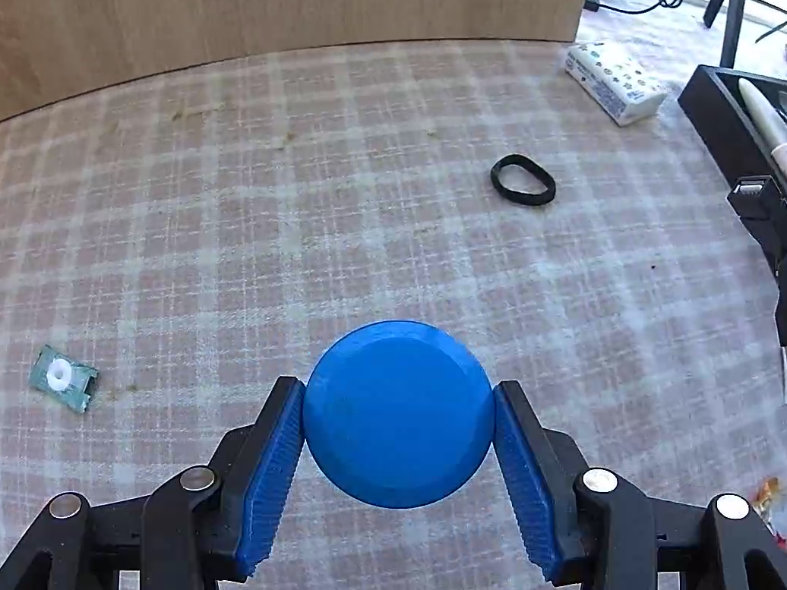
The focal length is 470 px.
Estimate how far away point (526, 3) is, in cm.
34.0
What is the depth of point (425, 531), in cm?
19.6
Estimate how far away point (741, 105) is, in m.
0.322
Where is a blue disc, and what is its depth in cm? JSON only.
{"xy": [396, 406], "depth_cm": 10.8}
